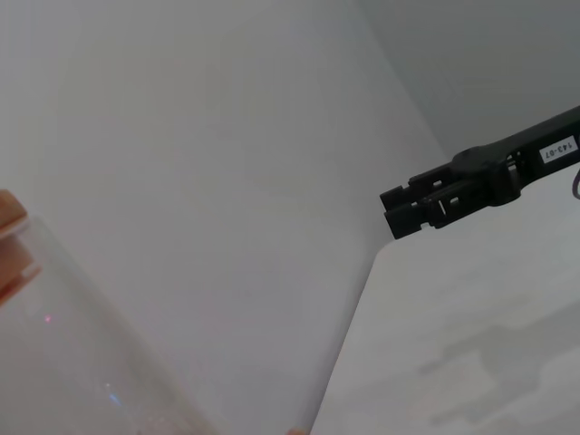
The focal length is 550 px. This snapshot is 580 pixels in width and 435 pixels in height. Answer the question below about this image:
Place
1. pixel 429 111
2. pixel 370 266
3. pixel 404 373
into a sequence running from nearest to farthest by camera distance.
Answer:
pixel 404 373 → pixel 370 266 → pixel 429 111

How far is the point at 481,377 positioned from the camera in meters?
0.41

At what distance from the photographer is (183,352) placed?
0.44 meters

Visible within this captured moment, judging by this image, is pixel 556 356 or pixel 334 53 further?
pixel 334 53

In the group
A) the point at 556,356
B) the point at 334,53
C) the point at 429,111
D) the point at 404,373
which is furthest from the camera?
the point at 429,111

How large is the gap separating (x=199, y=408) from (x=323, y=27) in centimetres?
65.4

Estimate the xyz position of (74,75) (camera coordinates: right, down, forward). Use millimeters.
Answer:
(-167, -116, 446)

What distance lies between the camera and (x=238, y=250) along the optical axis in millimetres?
535

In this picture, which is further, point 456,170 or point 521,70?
point 521,70

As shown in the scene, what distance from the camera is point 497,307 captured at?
464 millimetres

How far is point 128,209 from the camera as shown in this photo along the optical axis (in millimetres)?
443

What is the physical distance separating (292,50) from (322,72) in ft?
0.23

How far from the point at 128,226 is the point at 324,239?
0.941 ft

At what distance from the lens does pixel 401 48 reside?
106.0cm

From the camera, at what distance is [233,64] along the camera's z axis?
0.64 metres

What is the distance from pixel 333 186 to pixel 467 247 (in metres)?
0.20

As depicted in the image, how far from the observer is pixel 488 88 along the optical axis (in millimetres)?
1015

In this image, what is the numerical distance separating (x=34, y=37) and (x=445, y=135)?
0.85 m

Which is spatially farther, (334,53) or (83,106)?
(334,53)

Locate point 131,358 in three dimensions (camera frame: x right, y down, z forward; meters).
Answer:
(-0.108, 0.099, 0.398)

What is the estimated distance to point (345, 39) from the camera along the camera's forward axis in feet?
3.09

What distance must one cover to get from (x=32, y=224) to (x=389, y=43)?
857 millimetres

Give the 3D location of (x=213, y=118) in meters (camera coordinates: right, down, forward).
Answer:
(-0.073, -0.106, 0.575)
